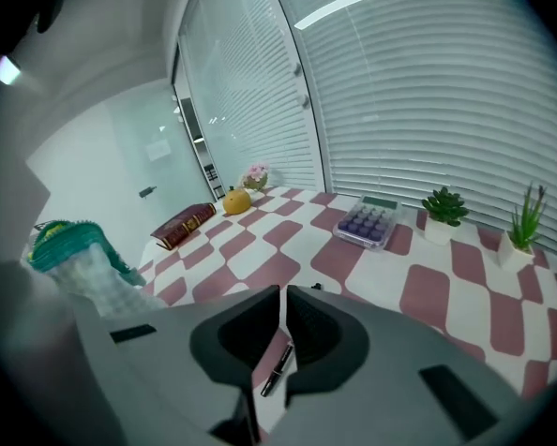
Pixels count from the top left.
[request] Given 0.94 meters, is pixel [282, 199] nearer the camera than that? Return a boolean.
[reply] True
[request] does pixel [174, 152] sit closer to the lens than pixel [248, 141] does
Return a boolean.
[reply] False
[request] Let me know the depth of pixel [190, 193].
[reply] Roughly 1.845 meters.
[request] Pixel [351, 290] further away than pixel [322, 156]? Return a boolean.
[reply] False
[request] How far is pixel [296, 156] from where the picture was taken?
[reply] Roughly 0.471 meters.
[request] how far away is pixel [190, 193] from pixel [282, 199]
[reply] Roughly 1.908 meters.
[request] distance pixel [248, 141] and pixel [322, 156]
[reply] Roughly 0.437 meters.
